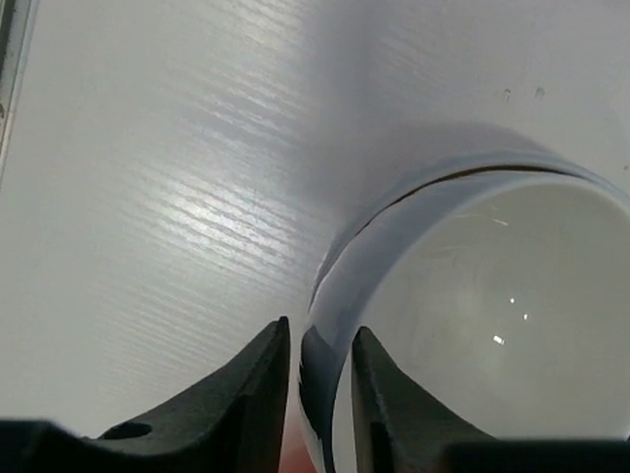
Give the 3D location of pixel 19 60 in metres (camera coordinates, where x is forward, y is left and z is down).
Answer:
(0.205, 0.109, -0.065)

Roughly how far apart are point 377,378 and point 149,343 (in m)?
0.171

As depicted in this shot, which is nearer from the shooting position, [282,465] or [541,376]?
[541,376]

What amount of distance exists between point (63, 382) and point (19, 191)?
94 millimetres

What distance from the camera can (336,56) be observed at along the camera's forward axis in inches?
7.81

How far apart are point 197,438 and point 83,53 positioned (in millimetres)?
176

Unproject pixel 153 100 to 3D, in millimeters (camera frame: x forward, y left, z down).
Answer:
(206, 61, -51)

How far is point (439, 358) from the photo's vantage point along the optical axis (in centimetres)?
20.1

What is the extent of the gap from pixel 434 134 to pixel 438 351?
0.276 feet

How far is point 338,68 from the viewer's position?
0.655 feet

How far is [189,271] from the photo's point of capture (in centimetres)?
23.0

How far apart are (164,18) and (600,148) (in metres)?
0.172

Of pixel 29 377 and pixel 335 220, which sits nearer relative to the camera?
pixel 335 220

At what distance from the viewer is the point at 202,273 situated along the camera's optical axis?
23.0cm

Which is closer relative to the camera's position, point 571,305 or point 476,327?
point 571,305

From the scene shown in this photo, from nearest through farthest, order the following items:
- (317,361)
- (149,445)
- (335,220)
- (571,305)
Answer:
1. (149,445)
2. (317,361)
3. (571,305)
4. (335,220)

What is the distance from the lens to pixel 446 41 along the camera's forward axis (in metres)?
0.195

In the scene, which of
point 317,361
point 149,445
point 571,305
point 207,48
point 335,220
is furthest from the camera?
point 335,220

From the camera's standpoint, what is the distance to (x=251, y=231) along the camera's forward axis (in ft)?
0.732

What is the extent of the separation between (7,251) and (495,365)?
208 mm

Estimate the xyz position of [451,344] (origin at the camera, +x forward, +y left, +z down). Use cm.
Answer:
(20.2, -5.3, 4.2)

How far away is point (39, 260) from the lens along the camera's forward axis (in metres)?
0.232

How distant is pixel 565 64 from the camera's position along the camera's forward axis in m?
0.196
